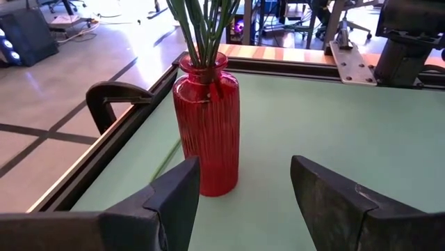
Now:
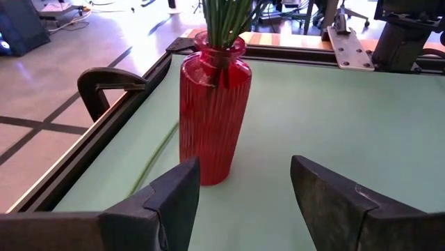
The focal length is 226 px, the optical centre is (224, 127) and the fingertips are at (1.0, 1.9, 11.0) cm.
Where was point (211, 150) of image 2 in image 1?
[216, 162]
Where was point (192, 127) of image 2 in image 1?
[192, 141]
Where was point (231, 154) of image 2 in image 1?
[236, 165]
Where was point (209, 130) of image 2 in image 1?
[209, 142]
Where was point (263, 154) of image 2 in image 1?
[266, 164]
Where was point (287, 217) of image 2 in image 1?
[291, 226]
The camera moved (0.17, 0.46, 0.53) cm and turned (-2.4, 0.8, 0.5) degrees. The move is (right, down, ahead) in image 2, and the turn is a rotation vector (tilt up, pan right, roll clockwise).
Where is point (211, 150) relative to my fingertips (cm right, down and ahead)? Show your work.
Match in image 1: (216, 162)
Lens distortion: small
With the camera's turn undone = (216, 162) rotated by (2.4, -0.8, -0.5) degrees = (213, 152)
Shift in x = 213 - 211 = 2 px, too small to triangulate
Depth ≈ 18.8 cm
Right of the camera = (x - centre x) * depth / focal length = (211 - 224) * 18.8 / 226 = -1.1 cm
Down from the camera = (y - centre y) * depth / focal length = (150 - 127) * 18.8 / 226 = 1.9 cm
Offset = (right, down, depth) - fingertips = (-1.1, 1.9, 18.8) - (1.0, 1.9, 11.0) = (-2.1, 0.0, 7.8) cm
Between the fingers? no
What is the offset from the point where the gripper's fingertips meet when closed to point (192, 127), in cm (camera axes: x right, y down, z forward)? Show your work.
Match in image 1: (192, 141)
Lens distortion: small
With the camera's turn undone = (192, 141) rotated by (2.4, -0.8, -0.5) degrees = (189, 132)
Shift in y = 132 - 127 = 5 px, too small to triangulate
Depth ≈ 17.5 cm
Right of the camera = (x - centre x) * depth / focal length = (192 - 224) * 17.5 / 226 = -2.5 cm
Down from the camera = (y - centre y) * depth / focal length = (127 - 127) * 17.5 / 226 = 0.0 cm
Offset = (right, down, depth) - fingertips = (-2.5, 0.0, 17.5) - (1.0, 1.9, 11.0) = (-3.5, -1.9, 6.5) cm
Between the fingers? no
